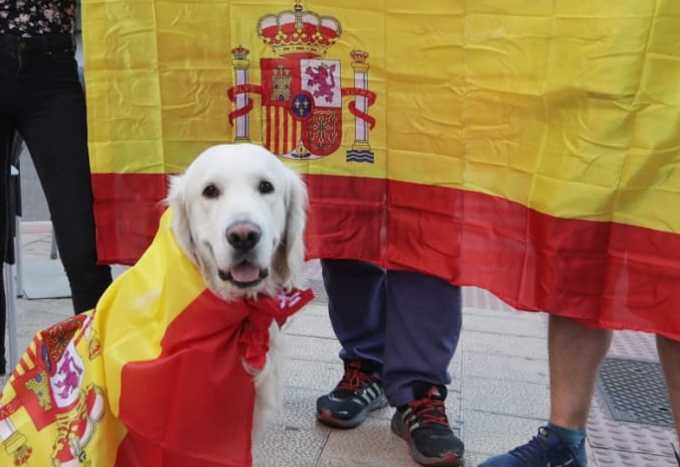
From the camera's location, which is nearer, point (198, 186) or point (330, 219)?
point (198, 186)

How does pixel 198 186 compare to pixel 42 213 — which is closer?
pixel 198 186

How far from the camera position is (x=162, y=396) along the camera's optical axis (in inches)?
72.3

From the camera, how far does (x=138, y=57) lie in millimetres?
2847

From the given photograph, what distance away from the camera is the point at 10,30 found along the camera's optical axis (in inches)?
105

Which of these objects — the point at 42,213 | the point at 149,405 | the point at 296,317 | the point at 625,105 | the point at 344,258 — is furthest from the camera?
the point at 42,213

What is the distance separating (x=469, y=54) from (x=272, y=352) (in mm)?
1239

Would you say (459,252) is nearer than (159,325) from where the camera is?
No

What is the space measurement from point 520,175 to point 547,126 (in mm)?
175

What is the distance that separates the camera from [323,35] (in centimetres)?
285

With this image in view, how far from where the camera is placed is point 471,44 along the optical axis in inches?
108

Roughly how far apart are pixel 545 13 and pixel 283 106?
35.2 inches

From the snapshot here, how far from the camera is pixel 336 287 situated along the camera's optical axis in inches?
126

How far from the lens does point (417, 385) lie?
117 inches

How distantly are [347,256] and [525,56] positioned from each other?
894 mm

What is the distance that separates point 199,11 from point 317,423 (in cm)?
157

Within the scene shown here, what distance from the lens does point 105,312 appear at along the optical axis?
1959 mm

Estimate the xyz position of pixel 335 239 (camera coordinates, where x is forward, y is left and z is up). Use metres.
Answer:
(2.95, 0.03, -0.02)

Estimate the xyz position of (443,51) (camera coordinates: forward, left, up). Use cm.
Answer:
(280, -34, 61)

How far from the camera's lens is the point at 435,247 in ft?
9.47

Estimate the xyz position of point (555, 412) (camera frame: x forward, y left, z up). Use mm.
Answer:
(2849, -671, -566)

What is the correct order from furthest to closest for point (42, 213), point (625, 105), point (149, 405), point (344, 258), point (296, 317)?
point (42, 213) > point (296, 317) > point (344, 258) > point (625, 105) > point (149, 405)

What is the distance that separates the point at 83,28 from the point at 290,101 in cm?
78
